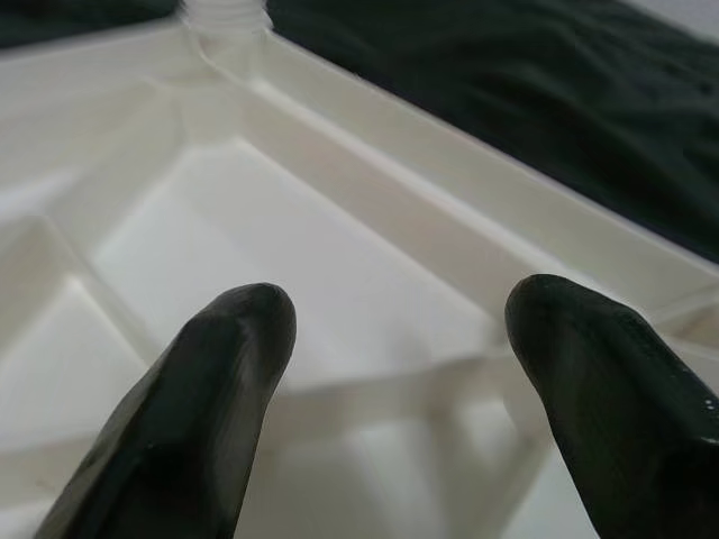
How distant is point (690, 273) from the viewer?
15.7cm

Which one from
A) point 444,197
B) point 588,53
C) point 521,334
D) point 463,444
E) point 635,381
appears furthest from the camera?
point 588,53

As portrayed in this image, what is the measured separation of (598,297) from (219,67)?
0.700 feet

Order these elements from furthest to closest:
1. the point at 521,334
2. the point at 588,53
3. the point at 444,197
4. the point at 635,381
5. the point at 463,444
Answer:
the point at 588,53 > the point at 444,197 > the point at 463,444 > the point at 521,334 > the point at 635,381

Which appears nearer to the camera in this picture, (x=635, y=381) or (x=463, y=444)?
(x=635, y=381)

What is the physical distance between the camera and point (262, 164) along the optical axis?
0.219m

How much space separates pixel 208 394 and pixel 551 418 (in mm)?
61

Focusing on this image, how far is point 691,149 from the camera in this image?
29.2cm

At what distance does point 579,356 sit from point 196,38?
0.225 m

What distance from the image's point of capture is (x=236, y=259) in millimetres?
176

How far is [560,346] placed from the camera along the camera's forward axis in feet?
0.261

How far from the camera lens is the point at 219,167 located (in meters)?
0.214

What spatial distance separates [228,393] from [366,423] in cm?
7.8

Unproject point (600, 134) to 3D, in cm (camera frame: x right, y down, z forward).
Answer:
(15.2, -8.5, 29.2)

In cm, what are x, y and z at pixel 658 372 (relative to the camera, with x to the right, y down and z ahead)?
(4.0, 1.4, 6.2)

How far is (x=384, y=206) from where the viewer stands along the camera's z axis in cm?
19.6

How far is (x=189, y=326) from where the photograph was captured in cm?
7.3

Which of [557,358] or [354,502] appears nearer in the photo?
[557,358]

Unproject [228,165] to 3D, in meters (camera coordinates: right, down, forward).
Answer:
(-0.064, -0.048, 0.216)

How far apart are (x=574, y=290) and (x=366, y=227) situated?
0.396ft

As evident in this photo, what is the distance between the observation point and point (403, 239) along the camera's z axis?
0.190 m

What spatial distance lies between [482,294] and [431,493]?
3.01 inches

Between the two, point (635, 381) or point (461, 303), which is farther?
point (461, 303)
